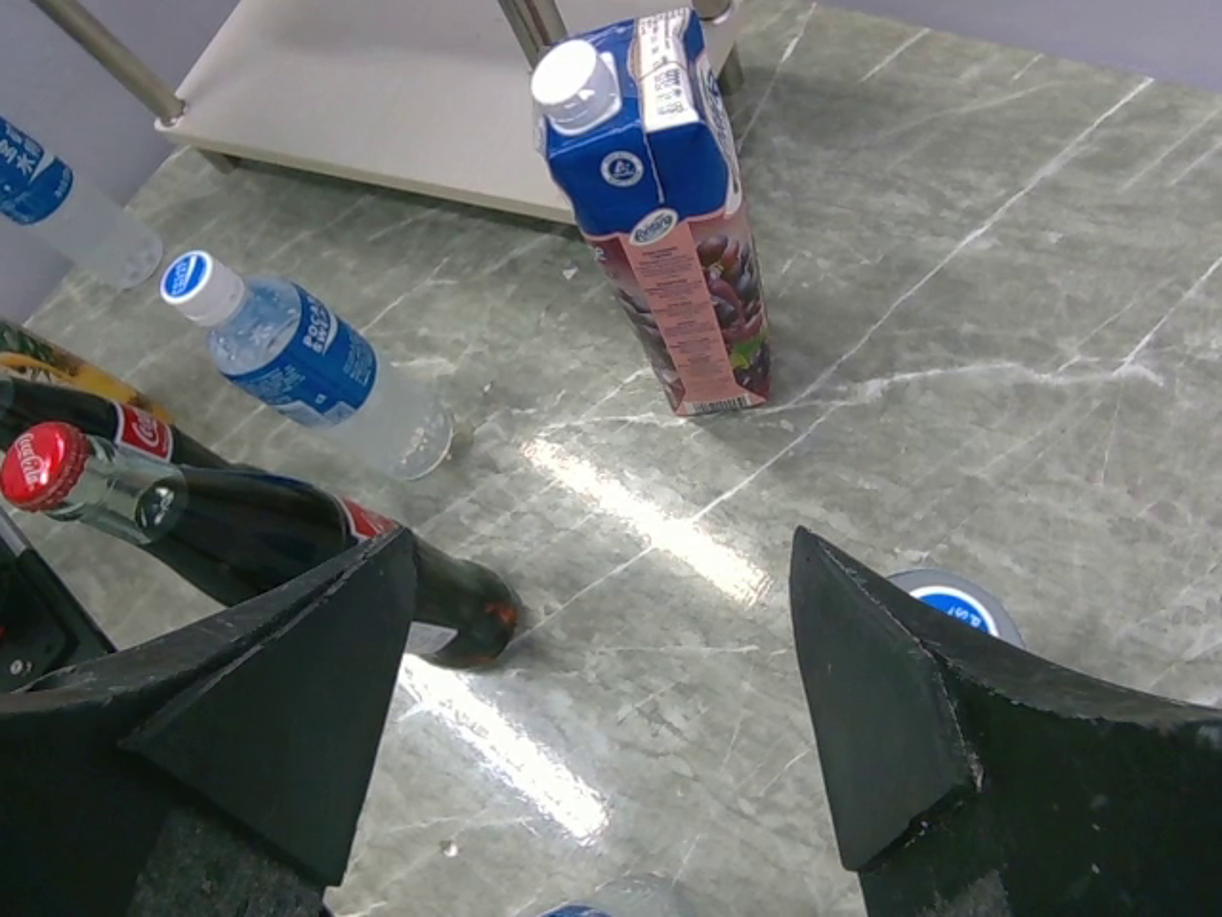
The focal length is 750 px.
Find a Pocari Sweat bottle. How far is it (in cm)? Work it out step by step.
Position in the image: (277, 342)
Edge pixels: (275, 408), (337, 316)
Apparent size = √((337 − 275)² + (408 − 316)²) = 111 px
True size ≈ 6.1 cm
Depth = focal length × true size / apparent size = 750 × 6.1 / 111 = 41.2 cm
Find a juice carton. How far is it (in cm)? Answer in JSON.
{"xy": [634, 132], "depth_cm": 27.6}
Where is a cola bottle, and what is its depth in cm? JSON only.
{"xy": [235, 533], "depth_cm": 27.5}
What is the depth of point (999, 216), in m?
0.470
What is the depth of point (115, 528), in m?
0.242
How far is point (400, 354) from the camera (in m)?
0.574
